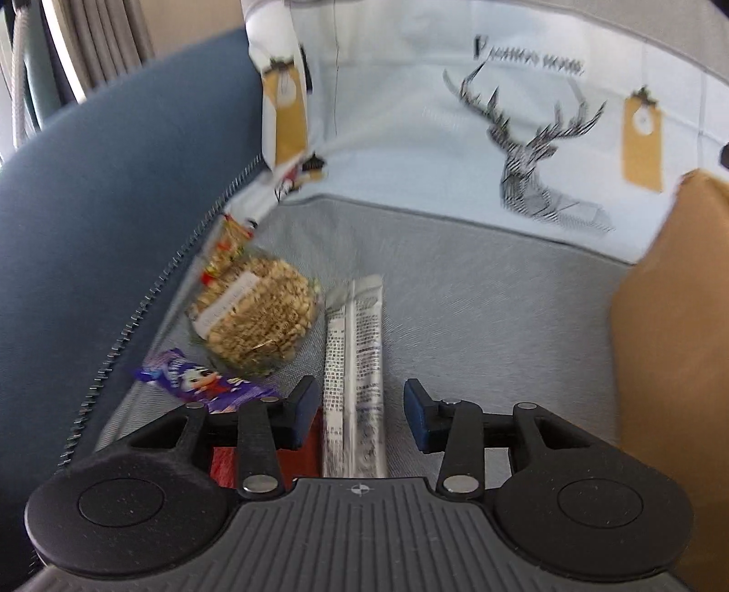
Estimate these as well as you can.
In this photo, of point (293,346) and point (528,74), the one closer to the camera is point (293,346).
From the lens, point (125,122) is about 17 cm away.
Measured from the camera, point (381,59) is 31 cm away.
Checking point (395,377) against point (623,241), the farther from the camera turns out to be point (623,241).
